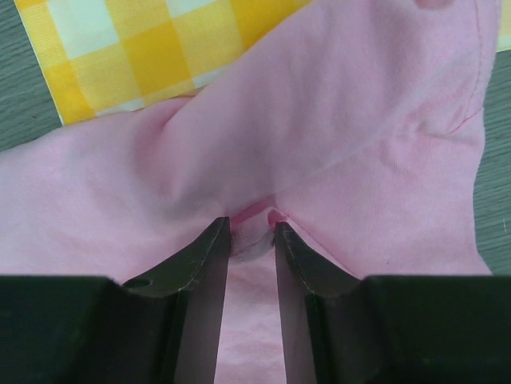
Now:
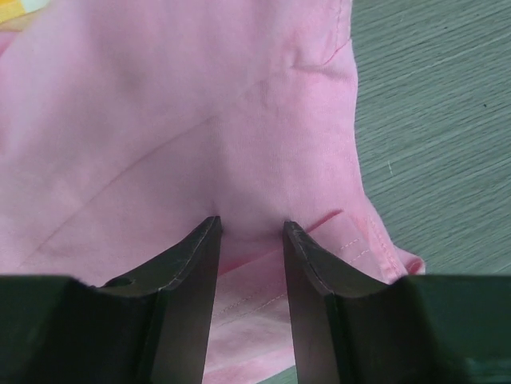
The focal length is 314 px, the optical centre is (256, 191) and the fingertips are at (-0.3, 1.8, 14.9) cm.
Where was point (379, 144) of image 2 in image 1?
[495, 202]
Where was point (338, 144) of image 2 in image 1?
[453, 200]
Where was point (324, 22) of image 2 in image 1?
[456, 99]
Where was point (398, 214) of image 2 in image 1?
[507, 271]
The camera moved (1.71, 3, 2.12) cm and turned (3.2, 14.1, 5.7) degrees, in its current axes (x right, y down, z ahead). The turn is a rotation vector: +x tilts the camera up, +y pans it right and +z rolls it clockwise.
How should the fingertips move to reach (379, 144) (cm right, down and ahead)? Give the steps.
In image 1: (495, 202)
Lens distortion: small
With the camera's turn undone = (495, 202) rotated by (-3.2, -14.1, -5.7) degrees = (391, 200)
Disparity in y = 200 - 144 = 56 px
Pixels from centre = 200 - 191 = 9 px
Depth = (focal length * move down - pixels from centre * move ahead) / disparity = (314 * 3 - 9 * 2.12) / 56 = (942 - 19.08) / 56 = 922.92 / 56 = 16.5 cm
Right of the camera = (x - centre x) * depth / focal length = (379 - 256) * 16.5 / 314 = 6.5 cm
Down from the camera = (y - centre y) * depth / focal length = (144 - 191) * 16.5 / 314 = -2.5 cm
From the fingertips = (right, down, depth) - fingertips = (6.5, -2.5, 16.5) - (-0.3, 1.8, 14.9) = (6.8, -4.3, 1.6) cm
Between the fingers? no
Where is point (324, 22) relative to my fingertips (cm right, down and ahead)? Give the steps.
In image 1: (456, 99)
Lens distortion: small
With the camera's turn undone = (456, 99) rotated by (-3.2, -14.1, -5.7) degrees = (351, 113)
Disparity in y = 113 - 22 = 91 px
Pixels from centre = 113 - 191 = -78 px
Depth = (focal length * move down - pixels from centre * move ahead) / disparity = (314 * 3 - (-78) * 2.12) / 91 = (942 - (-165.36)) / 91 = 1107.36 / 91 = 12.2 cm
Right of the camera = (x - centre x) * depth / focal length = (324 - 256) * 12.2 / 314 = 2.6 cm
Down from the camera = (y - centre y) * depth / focal length = (22 - 191) * 12.2 / 314 = -6.6 cm
From the fingertips = (right, down, depth) - fingertips = (2.6, -6.6, 12.2) - (-0.3, 1.8, 14.9) = (2.9, -8.4, -2.7) cm
Between the fingers? no
